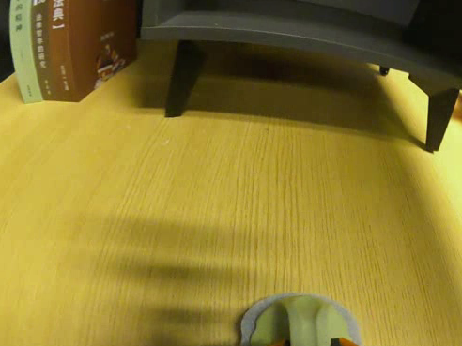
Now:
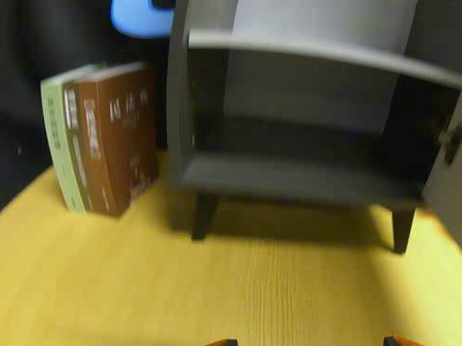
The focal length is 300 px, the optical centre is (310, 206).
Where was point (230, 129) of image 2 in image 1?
[227, 0]
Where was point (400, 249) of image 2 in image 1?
[433, 147]
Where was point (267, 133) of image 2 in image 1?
[273, 3]
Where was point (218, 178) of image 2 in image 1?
[207, 26]
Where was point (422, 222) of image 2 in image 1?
[457, 125]
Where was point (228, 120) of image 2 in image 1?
out of view
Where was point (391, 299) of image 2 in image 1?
[425, 203]
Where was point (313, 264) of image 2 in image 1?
[325, 149]
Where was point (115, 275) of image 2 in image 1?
[60, 163]
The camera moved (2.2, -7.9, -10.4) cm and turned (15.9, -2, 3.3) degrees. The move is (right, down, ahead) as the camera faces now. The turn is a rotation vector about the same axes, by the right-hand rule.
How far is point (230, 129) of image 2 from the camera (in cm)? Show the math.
Same point in image 1: (227, 0)
Lens distortion: too large to triangulate
Depth: about 52.8 cm
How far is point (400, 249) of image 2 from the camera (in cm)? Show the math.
Same point in image 1: (433, 147)
Lens distortion: too large to triangulate
Depth: about 47.6 cm
